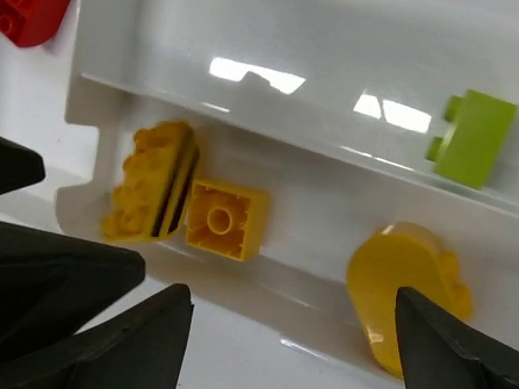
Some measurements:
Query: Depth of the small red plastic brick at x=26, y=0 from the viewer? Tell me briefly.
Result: 22.7 cm.
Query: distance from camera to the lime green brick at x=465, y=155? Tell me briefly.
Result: Maybe 16.4 cm.
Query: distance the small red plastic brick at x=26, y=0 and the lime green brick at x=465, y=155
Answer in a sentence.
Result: They're about 22.7 cm apart.
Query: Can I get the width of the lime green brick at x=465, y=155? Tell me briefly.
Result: Roughly 1.9 cm.
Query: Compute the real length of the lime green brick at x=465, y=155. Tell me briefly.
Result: Probably 3.1 cm.
